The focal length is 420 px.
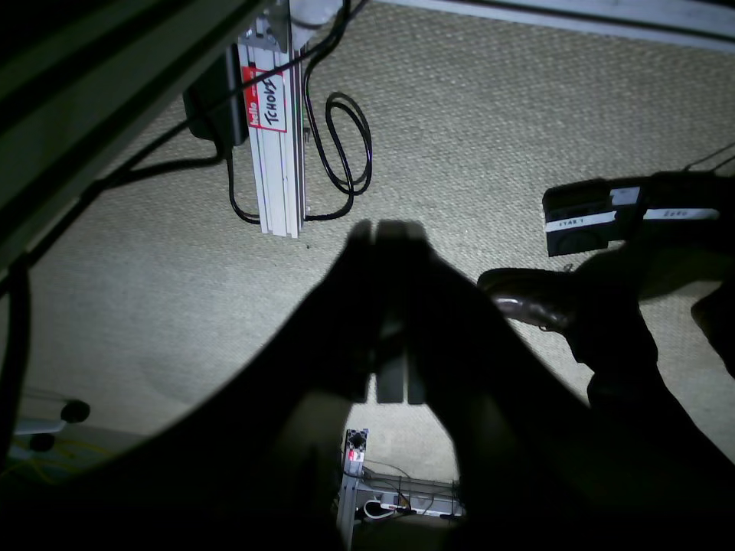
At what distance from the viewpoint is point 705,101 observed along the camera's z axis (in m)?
0.506

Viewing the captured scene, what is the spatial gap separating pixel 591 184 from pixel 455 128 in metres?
0.215

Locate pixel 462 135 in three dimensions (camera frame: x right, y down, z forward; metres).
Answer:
(0.134, -0.196, 0.578)

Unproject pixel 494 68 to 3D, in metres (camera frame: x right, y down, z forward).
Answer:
(0.160, -0.258, 0.513)

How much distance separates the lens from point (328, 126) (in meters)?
0.595

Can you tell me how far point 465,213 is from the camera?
66.9 centimetres

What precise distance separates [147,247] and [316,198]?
37.7cm

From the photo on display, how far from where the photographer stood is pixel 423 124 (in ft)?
1.883

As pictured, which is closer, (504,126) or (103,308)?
(504,126)

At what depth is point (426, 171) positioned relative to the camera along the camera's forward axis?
2.044 feet

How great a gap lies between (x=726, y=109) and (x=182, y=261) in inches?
36.02

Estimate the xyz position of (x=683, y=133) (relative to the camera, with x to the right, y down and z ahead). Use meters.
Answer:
(0.431, -0.194, 0.538)

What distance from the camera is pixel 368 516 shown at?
1.576 metres

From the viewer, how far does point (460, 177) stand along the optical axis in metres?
0.623

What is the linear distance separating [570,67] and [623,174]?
189 mm

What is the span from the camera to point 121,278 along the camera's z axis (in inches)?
35.73

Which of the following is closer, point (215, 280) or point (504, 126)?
point (504, 126)

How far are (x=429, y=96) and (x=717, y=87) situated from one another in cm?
36.2

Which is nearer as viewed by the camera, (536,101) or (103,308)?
(536,101)

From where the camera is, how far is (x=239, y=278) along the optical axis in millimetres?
868

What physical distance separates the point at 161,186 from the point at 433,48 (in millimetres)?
502
